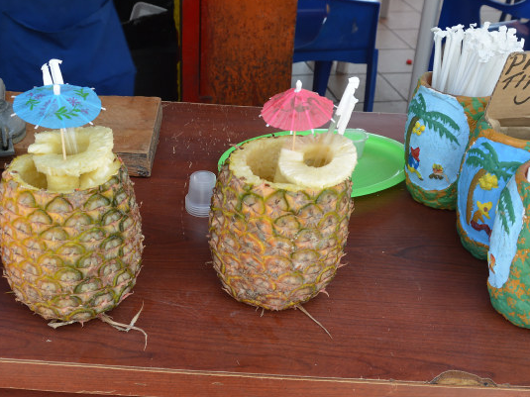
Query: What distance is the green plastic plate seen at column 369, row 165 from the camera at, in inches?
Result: 40.4
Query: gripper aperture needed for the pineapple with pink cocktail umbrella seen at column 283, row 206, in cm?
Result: 11.8
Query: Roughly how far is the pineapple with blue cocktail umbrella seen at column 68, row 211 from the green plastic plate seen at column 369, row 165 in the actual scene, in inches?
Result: 18.0
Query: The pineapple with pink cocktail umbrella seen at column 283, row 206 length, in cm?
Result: 19.1
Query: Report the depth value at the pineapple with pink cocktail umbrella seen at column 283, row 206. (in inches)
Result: 27.5
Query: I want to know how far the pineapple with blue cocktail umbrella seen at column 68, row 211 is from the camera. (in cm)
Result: 67.3
